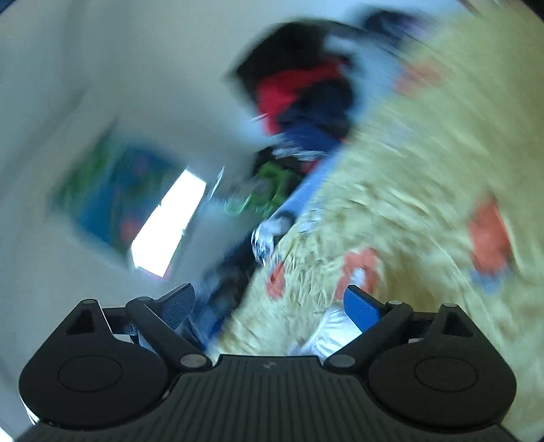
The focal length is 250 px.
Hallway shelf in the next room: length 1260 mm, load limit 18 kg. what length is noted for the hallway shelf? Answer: 1260 mm
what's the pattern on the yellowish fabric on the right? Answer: reddish flowers and whitish leaf shapes
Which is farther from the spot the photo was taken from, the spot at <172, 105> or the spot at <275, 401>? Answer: the spot at <172, 105>
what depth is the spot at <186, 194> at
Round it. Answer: 2.4 meters
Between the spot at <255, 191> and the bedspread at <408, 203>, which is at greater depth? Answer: the spot at <255, 191>
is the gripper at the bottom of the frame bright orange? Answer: No, the gripper is black.
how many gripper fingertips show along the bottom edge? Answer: There are two gripper fingertips.
